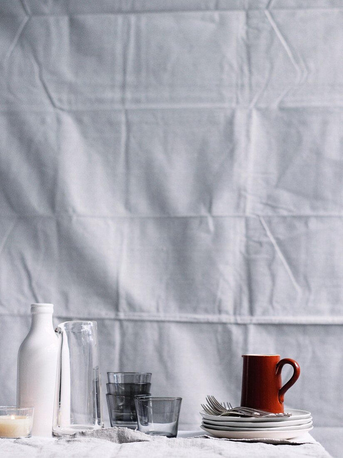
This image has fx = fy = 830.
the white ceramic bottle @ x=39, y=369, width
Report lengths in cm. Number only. 6.9
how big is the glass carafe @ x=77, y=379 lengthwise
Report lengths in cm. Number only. 20.0
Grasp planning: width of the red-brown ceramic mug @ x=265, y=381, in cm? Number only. 10.0
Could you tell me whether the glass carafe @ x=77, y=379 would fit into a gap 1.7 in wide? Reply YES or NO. NO
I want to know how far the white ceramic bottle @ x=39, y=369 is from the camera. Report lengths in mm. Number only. 1507
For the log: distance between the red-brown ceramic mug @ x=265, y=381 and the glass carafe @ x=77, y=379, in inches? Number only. 13.4
